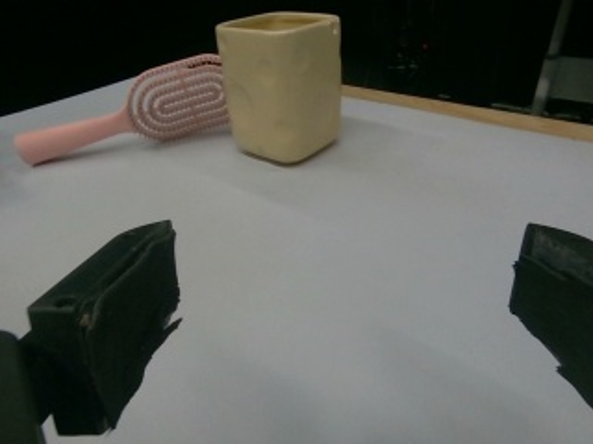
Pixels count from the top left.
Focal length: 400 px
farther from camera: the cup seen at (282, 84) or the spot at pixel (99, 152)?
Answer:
The spot at pixel (99, 152).
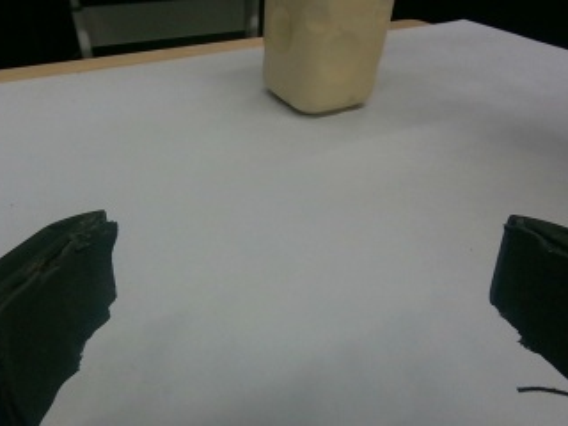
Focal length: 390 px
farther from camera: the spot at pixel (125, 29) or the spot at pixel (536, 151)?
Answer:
The spot at pixel (125, 29).
